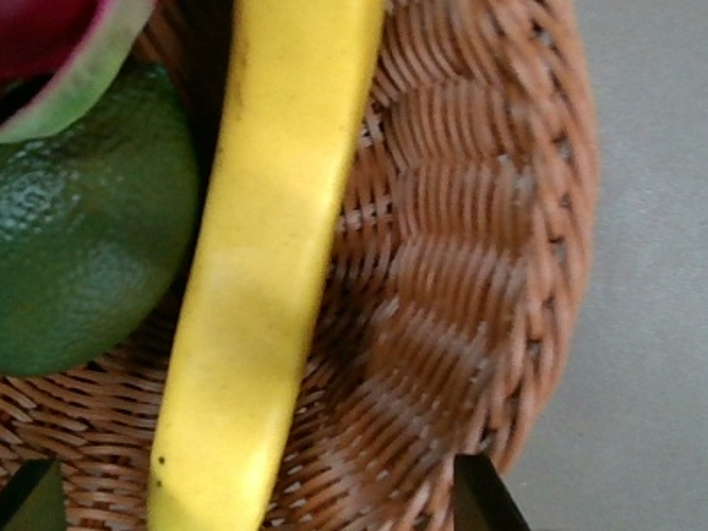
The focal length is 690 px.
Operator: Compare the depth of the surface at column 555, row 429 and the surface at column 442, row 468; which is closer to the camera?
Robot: The surface at column 442, row 468
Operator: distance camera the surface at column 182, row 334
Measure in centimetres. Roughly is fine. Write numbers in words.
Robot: Seventeen centimetres
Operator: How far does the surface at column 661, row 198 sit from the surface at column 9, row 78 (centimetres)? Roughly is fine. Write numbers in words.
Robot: Nineteen centimetres
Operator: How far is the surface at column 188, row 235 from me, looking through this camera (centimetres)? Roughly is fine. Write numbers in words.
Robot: Seventeen centimetres
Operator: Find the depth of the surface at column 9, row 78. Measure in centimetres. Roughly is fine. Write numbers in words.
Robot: Fourteen centimetres
